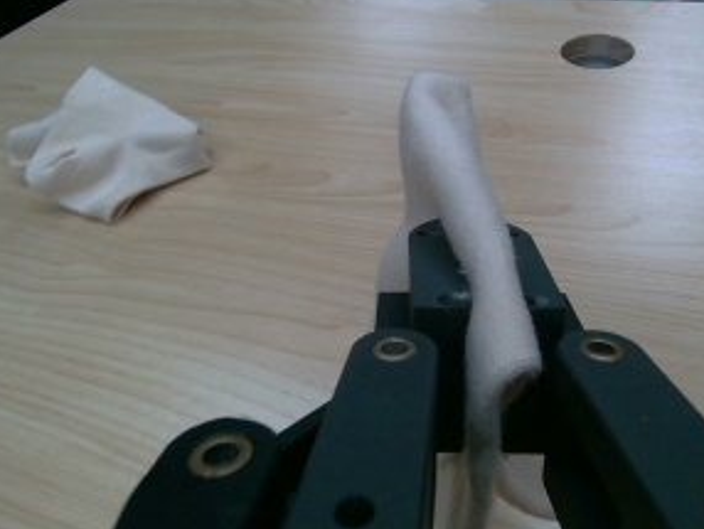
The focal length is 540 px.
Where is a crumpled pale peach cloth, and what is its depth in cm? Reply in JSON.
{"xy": [104, 146], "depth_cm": 30.8}
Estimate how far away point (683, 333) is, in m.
0.212
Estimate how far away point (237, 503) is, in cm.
5.1
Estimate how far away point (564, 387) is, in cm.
7.0
